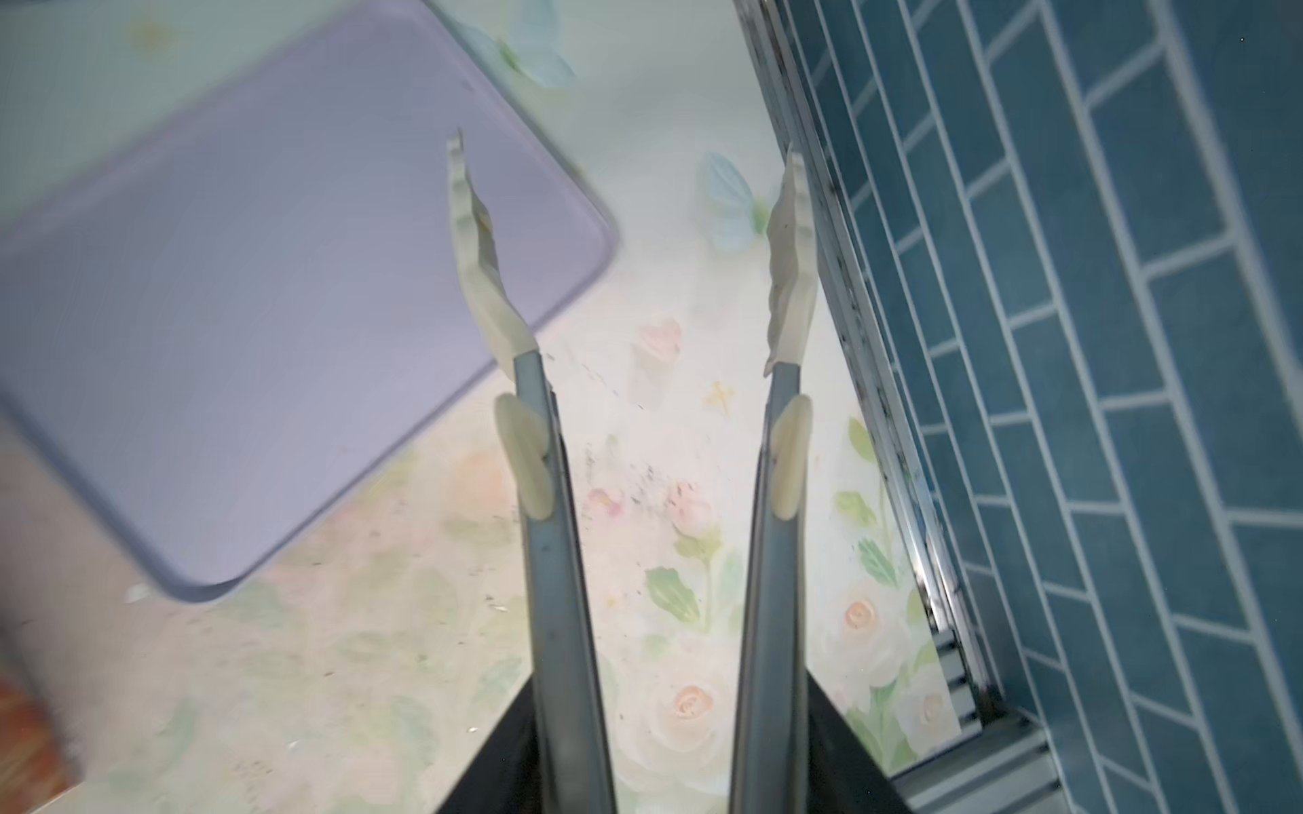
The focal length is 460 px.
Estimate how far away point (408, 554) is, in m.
0.328
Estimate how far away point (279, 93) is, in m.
0.342
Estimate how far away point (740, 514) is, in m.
0.371
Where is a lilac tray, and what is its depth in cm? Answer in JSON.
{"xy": [237, 329], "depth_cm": 32.1}
